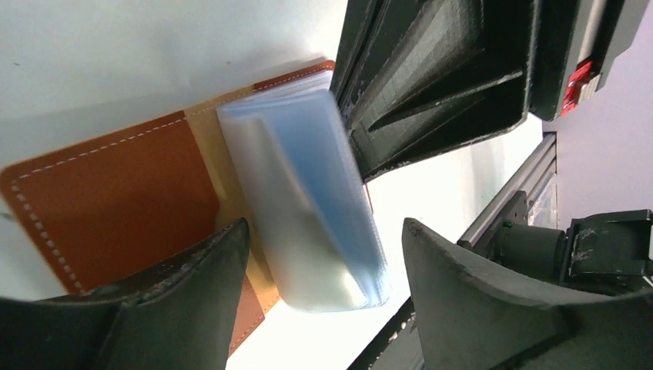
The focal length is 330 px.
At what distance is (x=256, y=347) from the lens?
17.1 cm

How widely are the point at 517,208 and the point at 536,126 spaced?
0.162 metres

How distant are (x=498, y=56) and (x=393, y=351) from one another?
0.751 feet

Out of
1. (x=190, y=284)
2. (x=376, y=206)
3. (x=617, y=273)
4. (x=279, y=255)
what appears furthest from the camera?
(x=617, y=273)

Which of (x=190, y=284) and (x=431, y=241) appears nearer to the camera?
(x=190, y=284)

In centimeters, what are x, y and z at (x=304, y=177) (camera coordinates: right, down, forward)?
(-0.8, -0.3, 11.5)

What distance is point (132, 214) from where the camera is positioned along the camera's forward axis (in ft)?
0.341

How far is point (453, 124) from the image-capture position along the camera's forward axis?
0.124 meters

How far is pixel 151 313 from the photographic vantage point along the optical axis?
67 mm

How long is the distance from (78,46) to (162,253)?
76 millimetres

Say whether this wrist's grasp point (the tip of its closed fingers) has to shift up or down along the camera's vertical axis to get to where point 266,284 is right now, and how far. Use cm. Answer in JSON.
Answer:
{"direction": "down", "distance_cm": 3.1}

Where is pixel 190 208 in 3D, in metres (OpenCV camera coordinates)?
(-0.050, 0.008, 0.121)

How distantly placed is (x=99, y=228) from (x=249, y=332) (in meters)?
0.088

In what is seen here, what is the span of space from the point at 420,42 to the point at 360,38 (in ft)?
0.059

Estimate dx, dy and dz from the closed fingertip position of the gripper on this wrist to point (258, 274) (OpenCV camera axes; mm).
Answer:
(-32, 25, 10)

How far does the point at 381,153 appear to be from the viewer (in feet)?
0.402

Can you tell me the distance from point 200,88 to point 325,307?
4.19 inches

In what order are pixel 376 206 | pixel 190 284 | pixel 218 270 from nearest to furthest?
pixel 190 284
pixel 218 270
pixel 376 206

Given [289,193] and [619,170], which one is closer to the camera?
[289,193]

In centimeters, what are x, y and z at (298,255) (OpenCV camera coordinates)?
(-1.2, 2.7, 13.0)

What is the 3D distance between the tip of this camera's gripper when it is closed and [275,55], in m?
0.089

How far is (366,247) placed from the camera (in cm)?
12.2

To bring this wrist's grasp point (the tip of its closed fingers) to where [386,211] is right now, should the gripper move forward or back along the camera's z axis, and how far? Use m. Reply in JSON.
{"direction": "forward", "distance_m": 0.093}

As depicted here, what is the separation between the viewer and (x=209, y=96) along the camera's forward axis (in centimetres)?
14.4

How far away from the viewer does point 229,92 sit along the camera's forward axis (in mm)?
150

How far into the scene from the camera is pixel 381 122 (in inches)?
4.38

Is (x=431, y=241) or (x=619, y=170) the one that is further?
(x=619, y=170)
